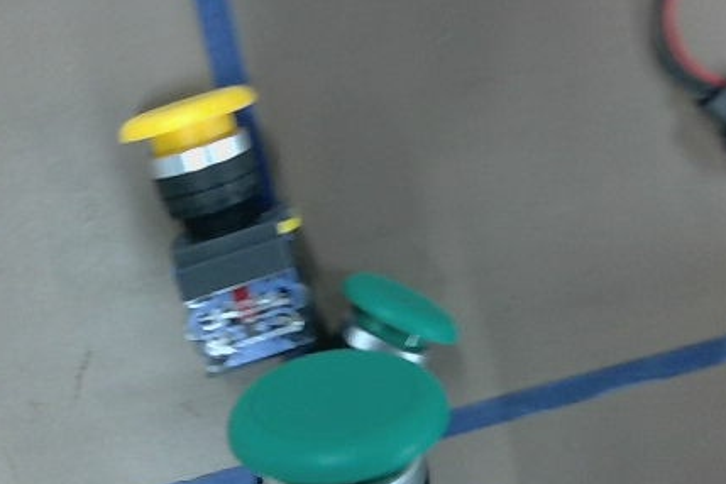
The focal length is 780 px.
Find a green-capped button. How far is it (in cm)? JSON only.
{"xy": [341, 415], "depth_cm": 14.2}
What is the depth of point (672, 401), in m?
0.282
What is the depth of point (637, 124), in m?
0.262
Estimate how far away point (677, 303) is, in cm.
27.5
